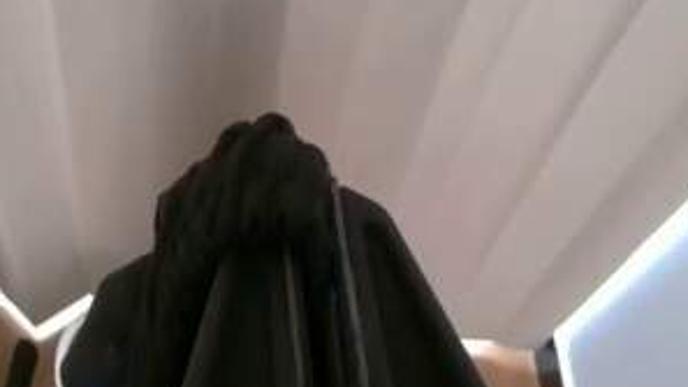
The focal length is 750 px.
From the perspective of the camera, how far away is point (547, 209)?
1.21 meters

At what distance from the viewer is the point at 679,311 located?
1.20m

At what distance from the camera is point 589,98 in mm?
1014

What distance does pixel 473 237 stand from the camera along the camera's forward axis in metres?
1.26

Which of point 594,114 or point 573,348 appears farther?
point 573,348

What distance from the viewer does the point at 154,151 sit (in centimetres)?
105.7

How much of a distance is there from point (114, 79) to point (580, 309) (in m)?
0.98

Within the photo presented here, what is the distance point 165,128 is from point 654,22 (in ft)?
2.00

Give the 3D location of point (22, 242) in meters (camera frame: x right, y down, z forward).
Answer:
(-0.527, 0.079, 1.187)

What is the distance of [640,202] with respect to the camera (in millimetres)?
1202

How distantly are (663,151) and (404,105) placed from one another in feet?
1.26

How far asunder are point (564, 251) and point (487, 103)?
0.40m

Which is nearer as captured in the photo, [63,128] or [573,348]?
[63,128]

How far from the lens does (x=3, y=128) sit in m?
0.98

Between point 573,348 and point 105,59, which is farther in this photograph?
point 573,348

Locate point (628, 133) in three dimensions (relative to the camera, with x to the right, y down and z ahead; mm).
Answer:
(381, -79, 1079)

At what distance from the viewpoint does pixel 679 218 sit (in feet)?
4.03

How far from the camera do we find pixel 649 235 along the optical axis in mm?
1275

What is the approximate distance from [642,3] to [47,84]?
0.72 m

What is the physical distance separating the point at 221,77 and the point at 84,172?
0.979 ft

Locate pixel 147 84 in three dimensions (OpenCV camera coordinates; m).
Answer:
(-0.251, -0.139, 0.955)
